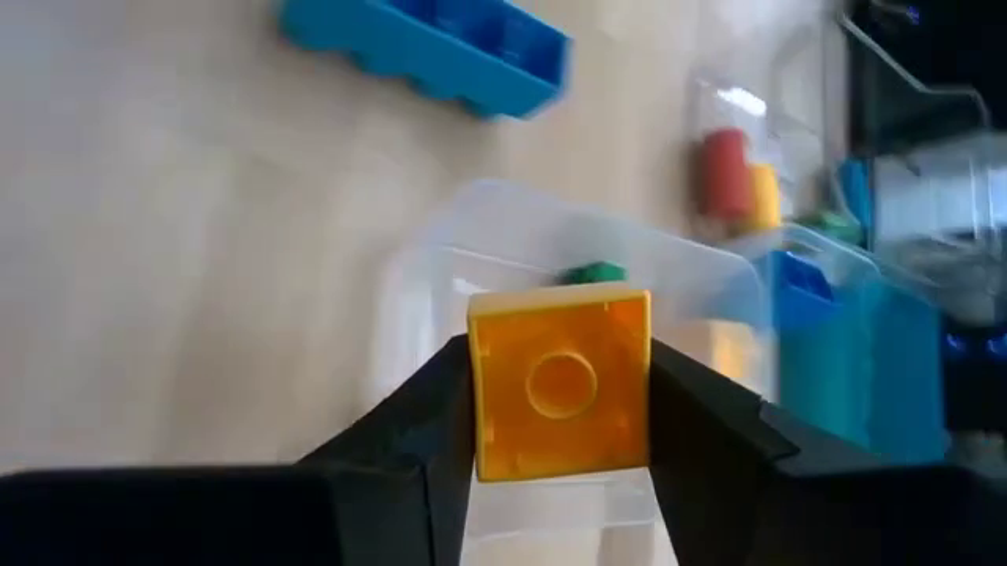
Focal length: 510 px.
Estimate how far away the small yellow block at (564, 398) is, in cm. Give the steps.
Actual span ≈ 3.4 cm
Opposite edges: (557, 287), (569, 474)
Span in the image = √((569 − 557)² + (474 − 287)²) = 187 px
Depth = focal length × actual span ÷ span in the image = 510 × 3.4 ÷ 187 = 9.3 cm
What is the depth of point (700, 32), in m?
0.41
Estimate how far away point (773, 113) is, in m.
0.45
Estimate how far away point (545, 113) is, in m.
0.31
